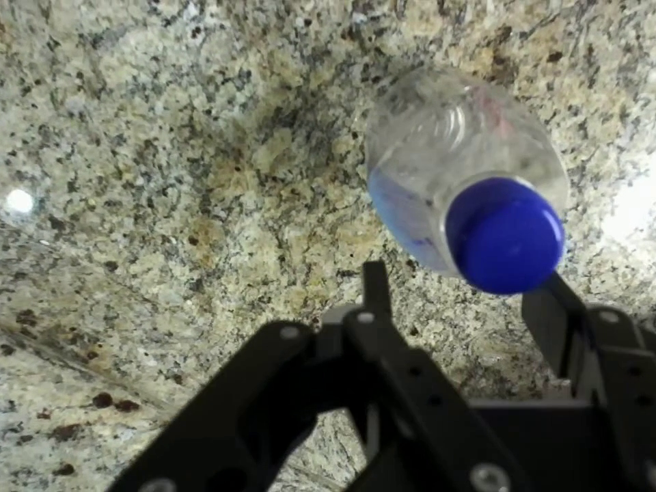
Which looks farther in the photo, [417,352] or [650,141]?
[650,141]

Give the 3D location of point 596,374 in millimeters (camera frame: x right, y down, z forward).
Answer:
(54, 26, 96)

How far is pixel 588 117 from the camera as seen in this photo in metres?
0.285

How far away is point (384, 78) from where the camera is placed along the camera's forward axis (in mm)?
284

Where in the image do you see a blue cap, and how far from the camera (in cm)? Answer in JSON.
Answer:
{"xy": [510, 236], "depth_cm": 12.8}

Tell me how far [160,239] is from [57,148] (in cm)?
7.8

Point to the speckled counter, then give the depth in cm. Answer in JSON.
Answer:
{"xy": [169, 171], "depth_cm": 31.4}

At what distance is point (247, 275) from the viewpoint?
0.340 meters

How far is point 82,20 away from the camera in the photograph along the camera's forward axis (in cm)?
28.3

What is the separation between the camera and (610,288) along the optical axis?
328mm

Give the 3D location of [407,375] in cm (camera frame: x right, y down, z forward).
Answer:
(1.5, 2.5, 9.4)

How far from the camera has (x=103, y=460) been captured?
0.823 feet

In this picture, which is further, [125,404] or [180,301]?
[180,301]

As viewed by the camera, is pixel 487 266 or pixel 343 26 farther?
pixel 343 26

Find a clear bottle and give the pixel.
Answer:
(461, 137)

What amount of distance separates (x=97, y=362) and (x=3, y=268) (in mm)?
80

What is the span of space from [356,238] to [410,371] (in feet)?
0.761

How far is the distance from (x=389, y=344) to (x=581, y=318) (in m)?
0.053

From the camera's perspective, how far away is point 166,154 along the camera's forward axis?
310 mm

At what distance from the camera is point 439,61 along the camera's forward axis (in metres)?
0.279
